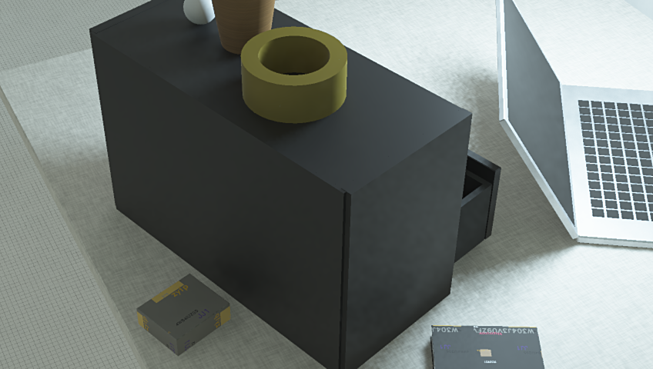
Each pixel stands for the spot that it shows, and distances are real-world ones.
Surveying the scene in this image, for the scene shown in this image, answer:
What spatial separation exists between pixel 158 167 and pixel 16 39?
173.2 centimetres

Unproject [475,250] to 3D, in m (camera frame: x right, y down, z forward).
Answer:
(0.191, 0.084, 1.397)

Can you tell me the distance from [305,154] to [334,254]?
0.351ft

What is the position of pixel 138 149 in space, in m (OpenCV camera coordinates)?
(-0.227, -0.042, 1.321)

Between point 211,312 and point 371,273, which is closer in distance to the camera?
point 371,273

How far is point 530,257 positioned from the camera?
1.388 metres

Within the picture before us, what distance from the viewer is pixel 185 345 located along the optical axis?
4.114 ft

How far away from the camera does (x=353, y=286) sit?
45.10 inches

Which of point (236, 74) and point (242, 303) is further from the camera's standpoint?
point (242, 303)

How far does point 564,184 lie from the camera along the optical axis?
4.722ft

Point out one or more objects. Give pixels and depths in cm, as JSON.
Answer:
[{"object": "laptop", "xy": [577, 140], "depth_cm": 155.7}]

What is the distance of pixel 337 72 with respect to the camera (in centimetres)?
113.0

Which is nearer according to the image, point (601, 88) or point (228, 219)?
point (228, 219)

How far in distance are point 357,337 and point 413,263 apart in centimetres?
10.3

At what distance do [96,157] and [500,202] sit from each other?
564mm

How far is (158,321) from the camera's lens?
4.125ft

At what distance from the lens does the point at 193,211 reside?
4.248ft

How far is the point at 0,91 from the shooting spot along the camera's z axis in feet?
5.468
